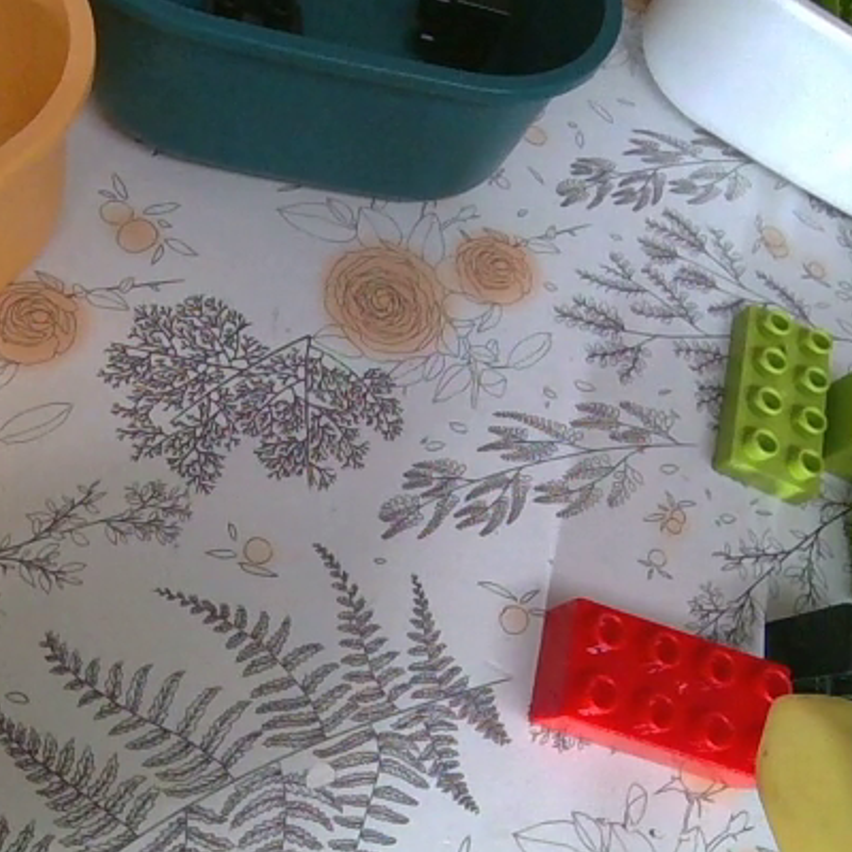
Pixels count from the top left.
Exchanging the small black plastic building brick at (848, 650) with the red lego at (635, 686), does the red lego at (635, 686) travel toward the image's right or left side? -> right
If the robot turns its camera a little to the left, does the red lego at (635, 686) move toward the middle of the view? -> no
In the camera's view, would moving the gripper a little to the right bring it sideways nearer to the small black plastic building brick at (848, 650)? -> yes
